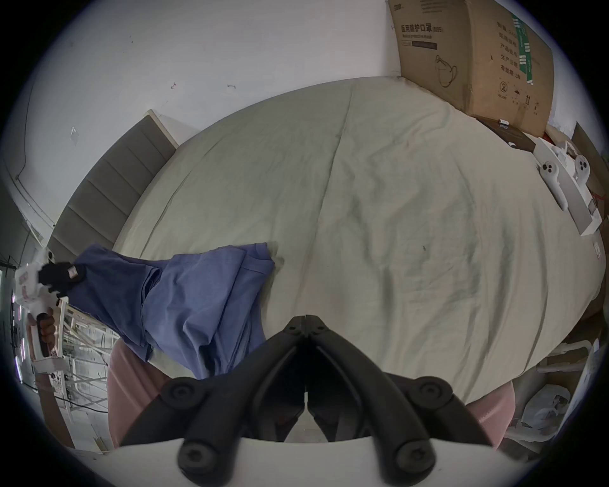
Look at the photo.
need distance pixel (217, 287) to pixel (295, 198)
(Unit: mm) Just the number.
163

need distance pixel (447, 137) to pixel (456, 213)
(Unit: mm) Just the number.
219

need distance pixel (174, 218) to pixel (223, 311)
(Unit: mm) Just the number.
319

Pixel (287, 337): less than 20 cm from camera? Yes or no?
yes

